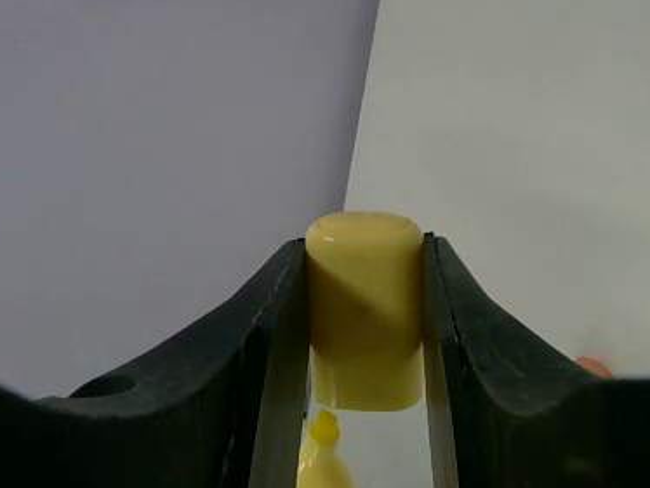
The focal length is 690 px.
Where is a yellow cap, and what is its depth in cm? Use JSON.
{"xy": [364, 256], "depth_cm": 13.4}
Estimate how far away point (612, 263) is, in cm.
35.7
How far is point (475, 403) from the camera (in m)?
0.07
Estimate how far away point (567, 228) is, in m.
0.39
